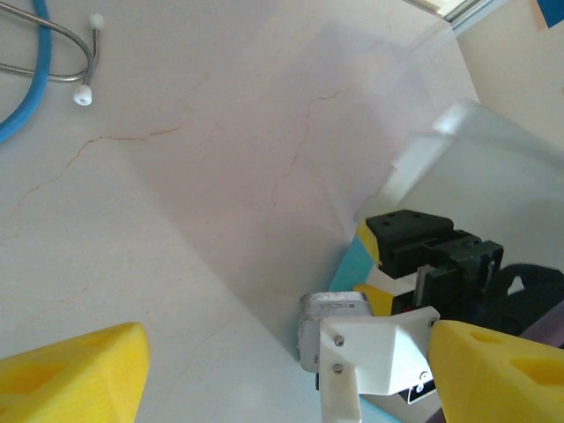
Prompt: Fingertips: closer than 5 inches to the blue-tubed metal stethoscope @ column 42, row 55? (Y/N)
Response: N

